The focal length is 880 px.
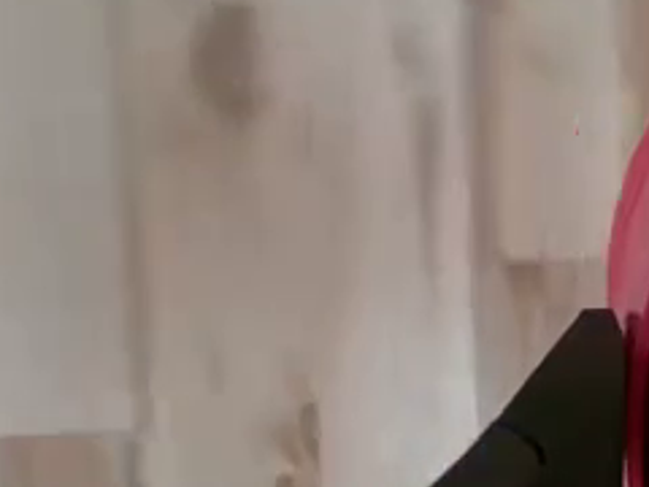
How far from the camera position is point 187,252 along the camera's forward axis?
0.855 feet

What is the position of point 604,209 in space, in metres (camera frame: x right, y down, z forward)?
(0.079, -0.009, 0.242)

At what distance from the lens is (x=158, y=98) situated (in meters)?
0.260

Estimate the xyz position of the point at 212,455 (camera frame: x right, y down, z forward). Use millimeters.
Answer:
(-29, 58, 262)

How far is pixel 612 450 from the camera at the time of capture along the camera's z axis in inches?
2.66

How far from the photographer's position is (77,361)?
0.267 meters

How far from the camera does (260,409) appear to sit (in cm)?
26.0

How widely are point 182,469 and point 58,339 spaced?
0.049 meters

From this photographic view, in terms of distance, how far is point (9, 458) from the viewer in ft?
0.889

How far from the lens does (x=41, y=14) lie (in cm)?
26.4

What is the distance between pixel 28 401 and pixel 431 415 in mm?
110

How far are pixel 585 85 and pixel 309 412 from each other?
0.120m

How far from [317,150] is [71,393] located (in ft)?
0.310

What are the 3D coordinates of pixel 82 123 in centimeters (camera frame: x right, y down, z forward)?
(-6.4, -3.4, 26.4)

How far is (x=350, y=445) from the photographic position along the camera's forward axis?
0.256m

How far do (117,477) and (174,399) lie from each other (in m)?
0.026

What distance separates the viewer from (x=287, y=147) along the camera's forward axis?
0.836 ft

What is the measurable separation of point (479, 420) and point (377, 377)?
3.1 cm
